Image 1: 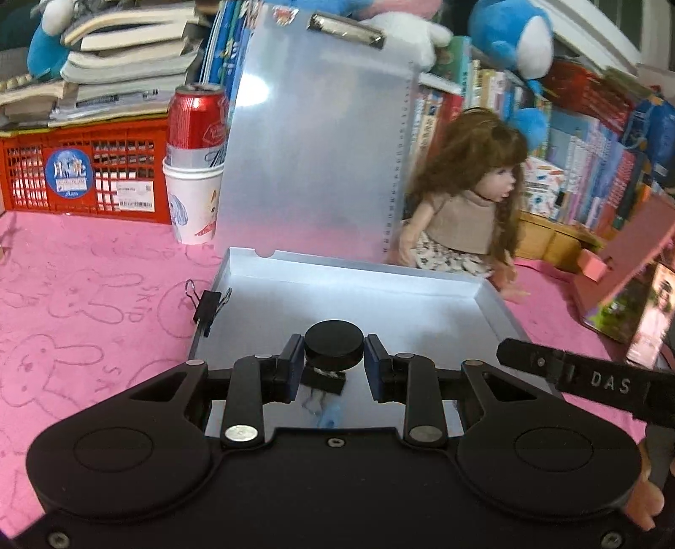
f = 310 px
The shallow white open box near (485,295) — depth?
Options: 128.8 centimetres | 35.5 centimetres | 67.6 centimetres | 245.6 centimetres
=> 35.5 centimetres
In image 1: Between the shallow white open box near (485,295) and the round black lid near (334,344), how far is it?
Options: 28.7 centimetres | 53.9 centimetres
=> 28.7 centimetres
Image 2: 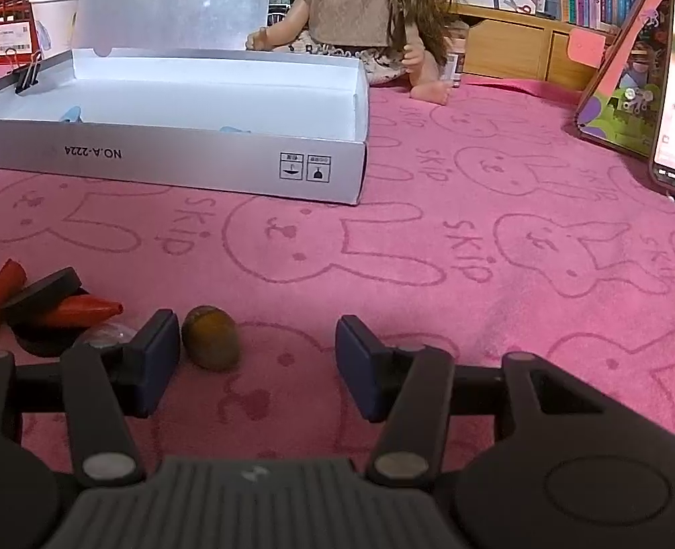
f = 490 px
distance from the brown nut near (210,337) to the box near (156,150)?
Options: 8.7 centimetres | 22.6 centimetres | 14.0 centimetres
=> 14.0 centimetres
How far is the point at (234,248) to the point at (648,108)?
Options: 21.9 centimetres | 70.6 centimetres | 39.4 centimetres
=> 39.4 centimetres
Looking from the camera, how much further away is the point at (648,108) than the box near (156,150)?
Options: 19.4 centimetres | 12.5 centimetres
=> 12.5 centimetres
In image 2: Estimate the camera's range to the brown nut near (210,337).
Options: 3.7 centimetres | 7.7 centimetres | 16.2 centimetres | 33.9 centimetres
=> 16.2 centimetres
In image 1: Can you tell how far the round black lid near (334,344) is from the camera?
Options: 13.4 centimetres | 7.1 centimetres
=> 13.4 centimetres
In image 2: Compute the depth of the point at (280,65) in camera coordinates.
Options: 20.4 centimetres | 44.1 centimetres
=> 44.1 centimetres
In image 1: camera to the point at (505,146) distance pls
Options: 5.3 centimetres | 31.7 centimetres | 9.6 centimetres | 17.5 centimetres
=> 31.7 centimetres
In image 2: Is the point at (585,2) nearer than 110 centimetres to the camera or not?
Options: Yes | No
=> Yes
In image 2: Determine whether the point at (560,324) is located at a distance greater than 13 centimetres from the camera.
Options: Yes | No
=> Yes
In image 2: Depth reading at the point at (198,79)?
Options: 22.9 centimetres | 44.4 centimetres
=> 44.4 centimetres
